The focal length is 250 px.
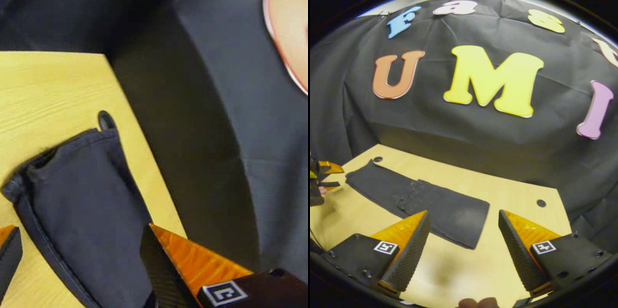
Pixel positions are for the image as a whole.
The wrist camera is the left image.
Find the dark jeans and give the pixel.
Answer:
(91, 221)

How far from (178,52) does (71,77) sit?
202 mm

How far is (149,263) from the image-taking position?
135 mm

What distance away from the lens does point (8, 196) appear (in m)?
0.19

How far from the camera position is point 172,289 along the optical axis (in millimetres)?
97

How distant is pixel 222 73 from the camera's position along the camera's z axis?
42.1 centimetres

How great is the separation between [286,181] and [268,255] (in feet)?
0.78

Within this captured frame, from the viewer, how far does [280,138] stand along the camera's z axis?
450mm

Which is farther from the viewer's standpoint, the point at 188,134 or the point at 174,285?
the point at 188,134

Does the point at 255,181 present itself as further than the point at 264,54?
Yes

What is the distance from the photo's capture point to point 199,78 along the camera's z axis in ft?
1.42

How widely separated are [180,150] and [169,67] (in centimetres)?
19.0

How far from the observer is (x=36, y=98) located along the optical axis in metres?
0.27

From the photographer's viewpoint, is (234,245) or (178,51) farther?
(234,245)

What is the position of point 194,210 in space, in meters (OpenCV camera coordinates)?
(0.099, 0.149, 0.564)

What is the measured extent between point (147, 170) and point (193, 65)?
24.9 centimetres

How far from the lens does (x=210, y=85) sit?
43.5cm

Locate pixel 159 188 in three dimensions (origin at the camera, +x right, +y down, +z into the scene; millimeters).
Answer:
(14, 84, 535)
